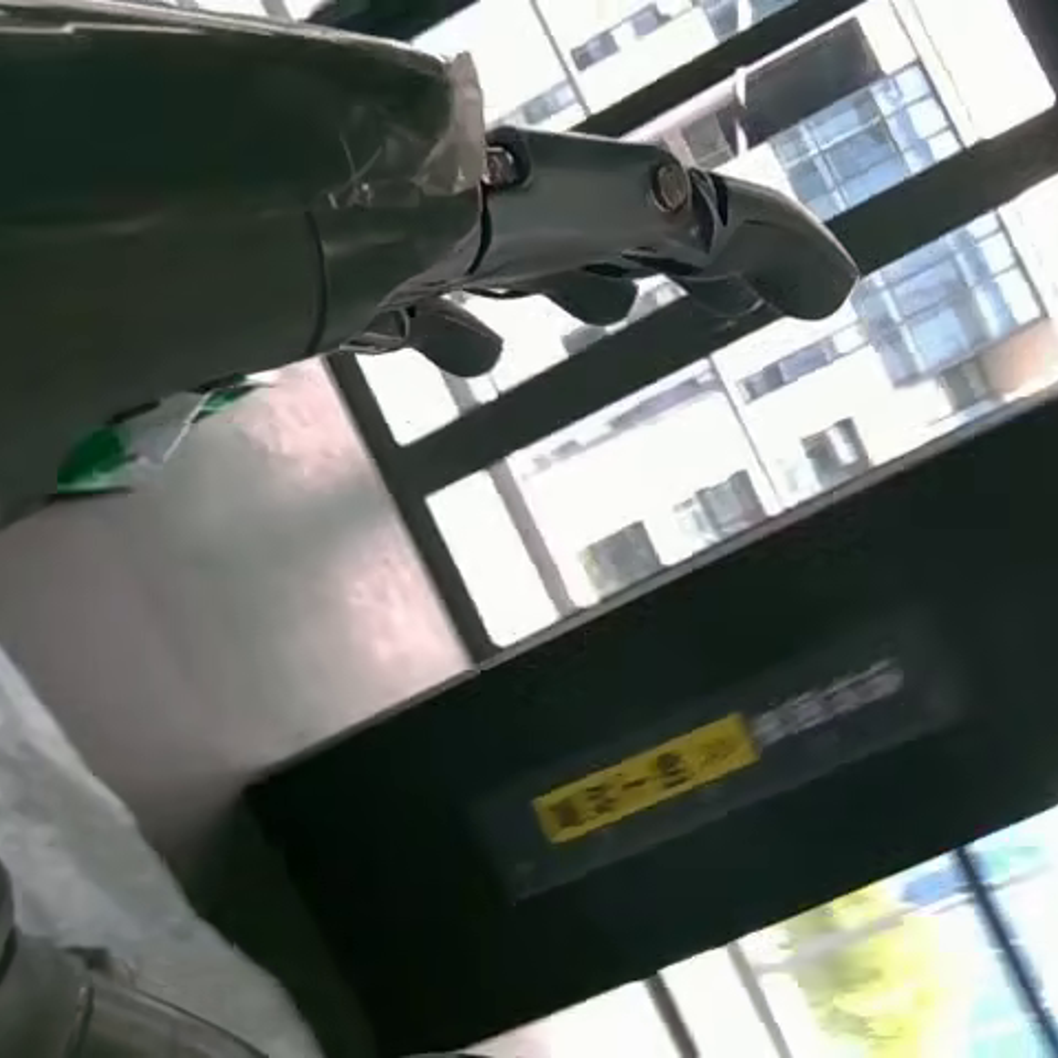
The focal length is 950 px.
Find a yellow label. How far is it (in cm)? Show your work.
Location: (704, 754)
Edge pixels: (540, 824), (747, 736)
Size in the image = sqrt((747 - 540)^2 + (824 - 736)^2) = 225 px
Physical size ≈ 8.3 cm
Depth = focal length * physical size / size in the image = 950 * 8.3 / 225 = 35.0 cm
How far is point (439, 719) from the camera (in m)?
0.355
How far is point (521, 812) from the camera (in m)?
0.351
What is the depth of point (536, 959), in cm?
35.4
